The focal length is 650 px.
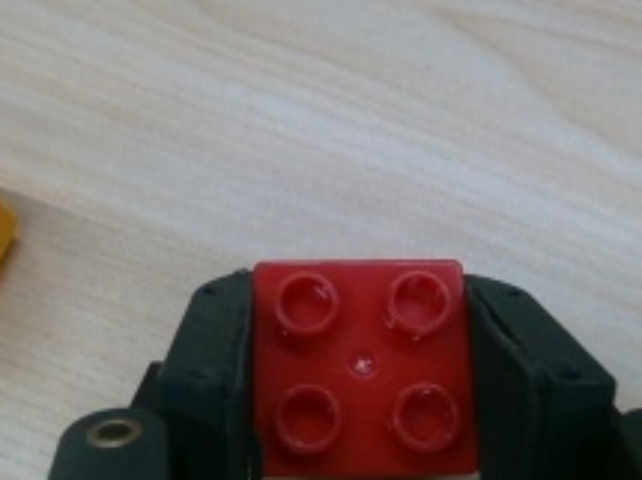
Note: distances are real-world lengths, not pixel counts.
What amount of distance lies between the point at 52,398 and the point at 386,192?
7.5cm

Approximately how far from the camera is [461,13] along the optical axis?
0.15 meters

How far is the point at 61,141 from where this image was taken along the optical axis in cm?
13.4

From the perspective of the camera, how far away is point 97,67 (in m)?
0.14

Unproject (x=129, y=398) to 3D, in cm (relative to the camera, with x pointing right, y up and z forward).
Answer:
(-3.5, -2.9, 11.5)

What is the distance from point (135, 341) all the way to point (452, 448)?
6.3cm

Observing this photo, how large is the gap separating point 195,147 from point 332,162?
2.8 cm

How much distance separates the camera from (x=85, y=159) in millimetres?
133

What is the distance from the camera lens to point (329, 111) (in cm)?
13.9

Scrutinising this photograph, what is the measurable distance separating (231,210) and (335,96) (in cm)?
3.4

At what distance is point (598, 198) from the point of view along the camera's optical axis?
13.4 cm

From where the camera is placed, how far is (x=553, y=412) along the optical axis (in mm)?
69

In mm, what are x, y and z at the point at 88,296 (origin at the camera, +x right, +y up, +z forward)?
(-44, -11, 122)

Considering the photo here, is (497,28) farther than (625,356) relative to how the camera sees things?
Yes

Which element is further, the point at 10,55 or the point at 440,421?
the point at 10,55

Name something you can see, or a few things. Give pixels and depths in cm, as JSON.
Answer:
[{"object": "red four-stud block", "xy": [362, 368], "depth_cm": 8.8}]

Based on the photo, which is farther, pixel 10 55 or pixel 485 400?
pixel 10 55

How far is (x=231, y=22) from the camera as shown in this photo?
0.15 metres
